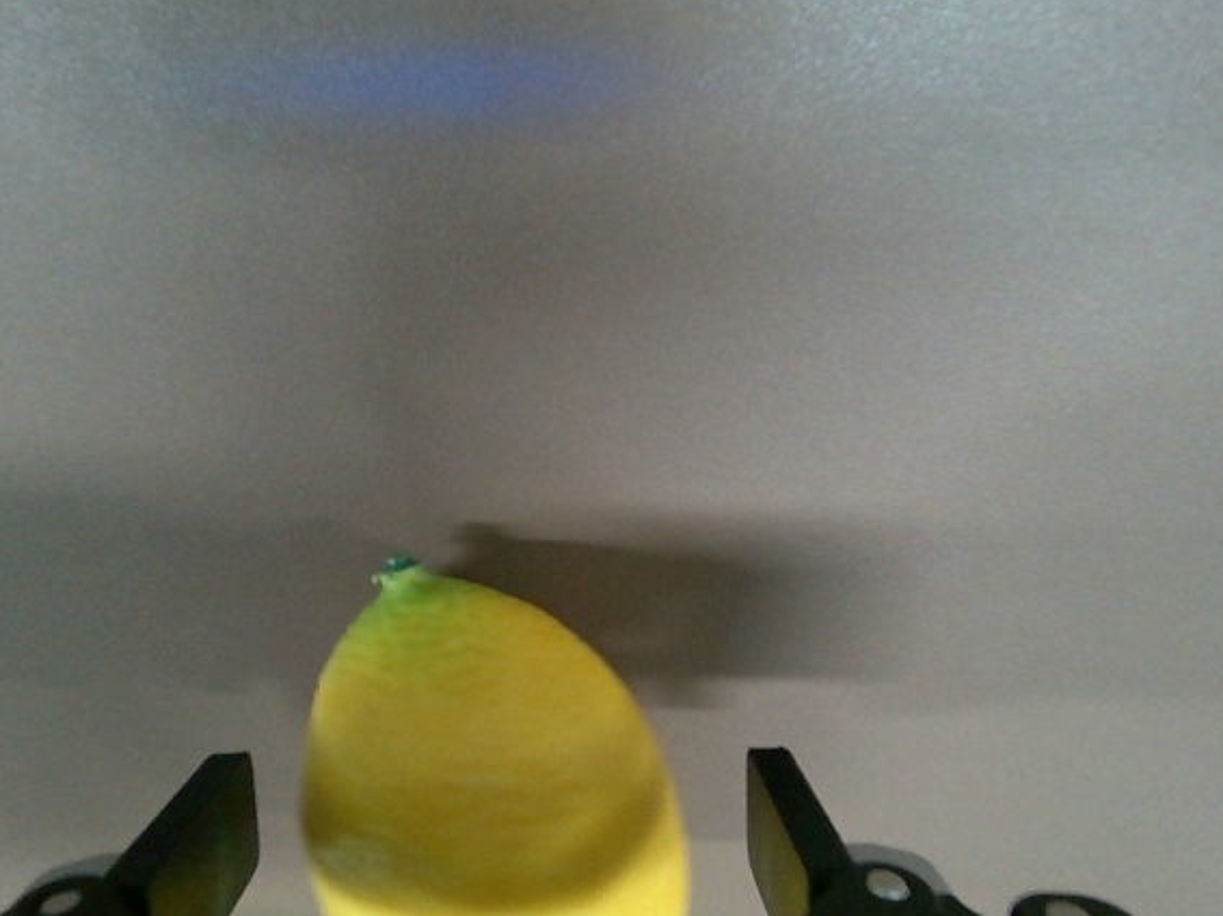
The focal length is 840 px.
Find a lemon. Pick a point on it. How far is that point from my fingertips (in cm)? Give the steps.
Where the fingertips would meet: at (503, 761), depth ~ 16.4 cm
Lemon: at (493, 819), depth ~ 12.7 cm
Ahead = object depth - fingertip depth = 12.7 - 16.4 = -3.7 cm
Right of the fingertips ~ 0.1 cm
Down from the fingertips ~ -0.4 cm
Straight-line distance = sqrt(ahead**2 + right**2 + down**2) = sqrt((-3.7)**2 + 0.1**2 + (-0.4)**2) = 3.7 cm
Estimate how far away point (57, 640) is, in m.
0.18
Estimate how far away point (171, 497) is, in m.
0.16
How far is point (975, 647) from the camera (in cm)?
16.3
